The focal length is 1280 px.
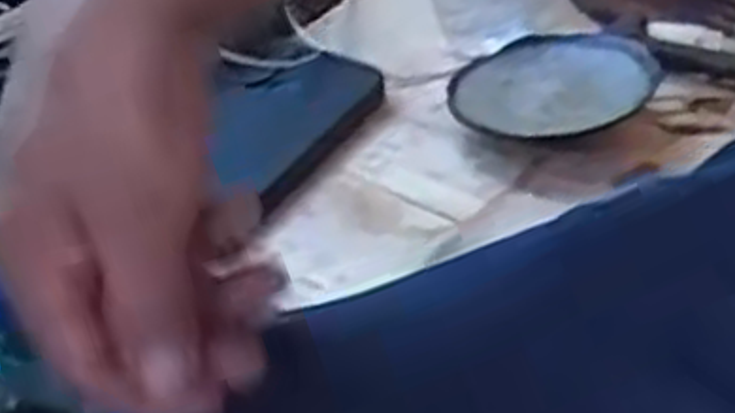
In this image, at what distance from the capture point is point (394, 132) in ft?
2.08

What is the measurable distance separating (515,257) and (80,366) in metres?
0.15

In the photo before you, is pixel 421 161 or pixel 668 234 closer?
pixel 668 234

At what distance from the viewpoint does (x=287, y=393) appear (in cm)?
34.9

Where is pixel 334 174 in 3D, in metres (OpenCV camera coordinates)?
(-0.016, -0.015, 0.601)

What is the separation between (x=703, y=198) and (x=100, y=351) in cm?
19.6

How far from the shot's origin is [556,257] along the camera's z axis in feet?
1.31

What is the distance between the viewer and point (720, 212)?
397 mm

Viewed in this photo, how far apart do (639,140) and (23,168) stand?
15.56 inches

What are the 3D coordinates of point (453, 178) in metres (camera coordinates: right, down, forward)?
(0.040, -0.013, 0.606)

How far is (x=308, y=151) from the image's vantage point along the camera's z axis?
603 mm

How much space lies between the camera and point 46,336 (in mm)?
325

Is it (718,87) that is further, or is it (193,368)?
(718,87)

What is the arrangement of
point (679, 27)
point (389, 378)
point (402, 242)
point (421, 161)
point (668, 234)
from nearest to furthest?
point (389, 378) → point (668, 234) → point (402, 242) → point (421, 161) → point (679, 27)

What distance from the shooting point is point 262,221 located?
57.0 cm

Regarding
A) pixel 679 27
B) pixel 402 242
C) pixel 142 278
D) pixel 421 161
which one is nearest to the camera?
pixel 142 278

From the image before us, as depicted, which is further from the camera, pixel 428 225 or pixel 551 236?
pixel 428 225

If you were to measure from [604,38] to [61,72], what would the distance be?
41.4cm

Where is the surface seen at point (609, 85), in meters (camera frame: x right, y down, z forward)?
(0.115, -0.057, 0.627)

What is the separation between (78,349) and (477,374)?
11.0 cm

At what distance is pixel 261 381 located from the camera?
1.151ft

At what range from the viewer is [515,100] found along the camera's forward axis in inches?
24.66

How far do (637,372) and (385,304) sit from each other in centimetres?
8.3
